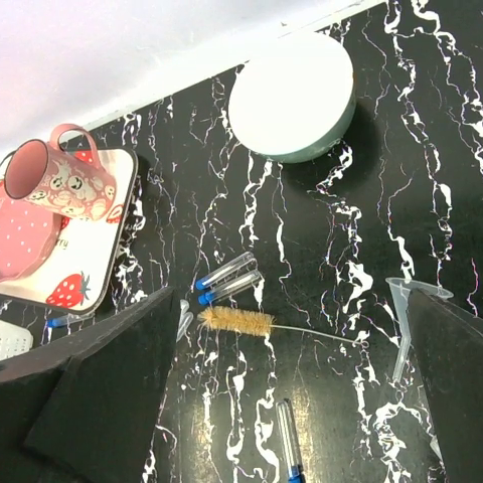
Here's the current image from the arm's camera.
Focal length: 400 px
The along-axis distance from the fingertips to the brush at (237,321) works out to 151 millimetres.
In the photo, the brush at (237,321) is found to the left of the gripper.
